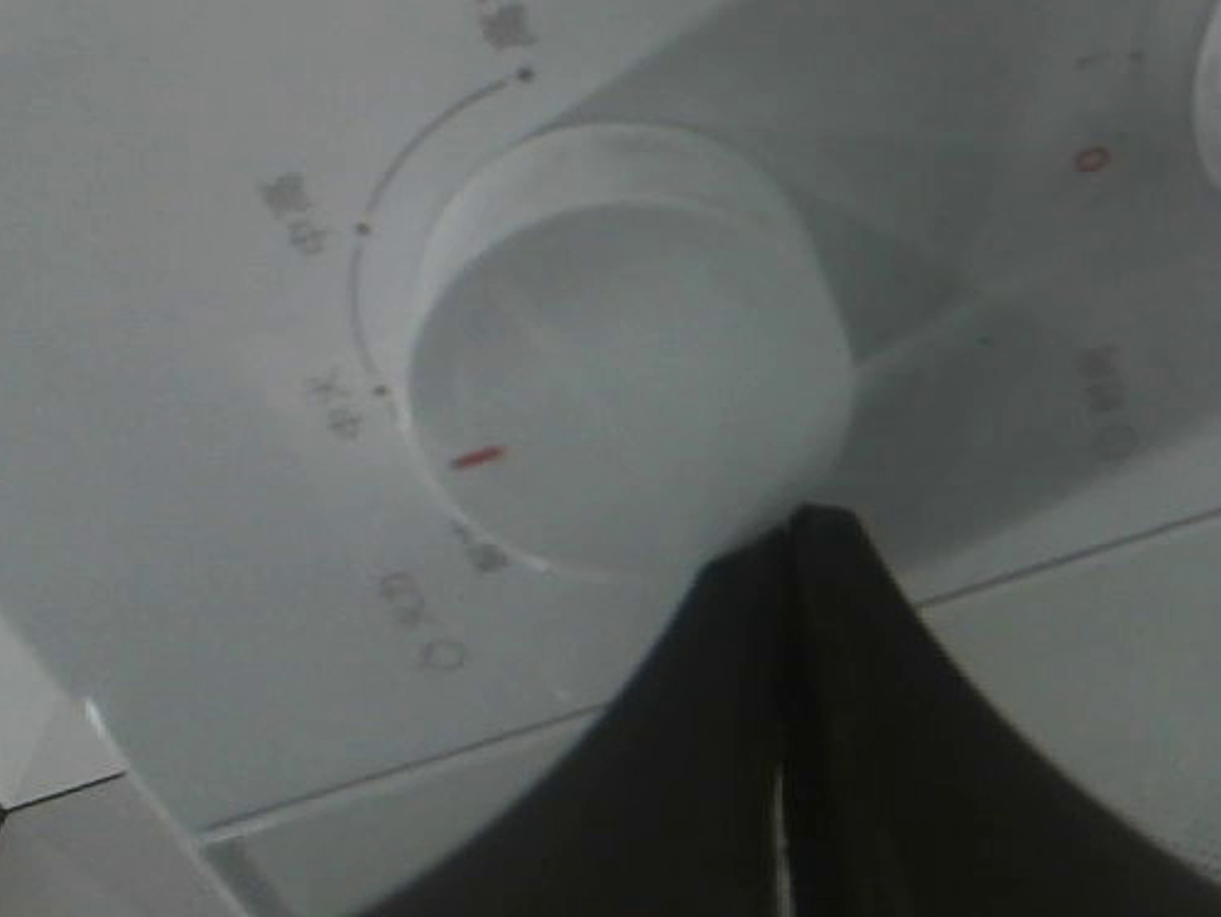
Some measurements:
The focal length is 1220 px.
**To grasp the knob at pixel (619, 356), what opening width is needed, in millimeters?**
Around 37 millimeters, I'd say.

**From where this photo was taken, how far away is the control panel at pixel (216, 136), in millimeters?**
Depth: 102 millimeters.

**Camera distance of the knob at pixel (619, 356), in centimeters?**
It's about 10 centimeters away.

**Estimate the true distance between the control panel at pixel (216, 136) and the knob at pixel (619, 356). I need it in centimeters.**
Approximately 4 centimeters.

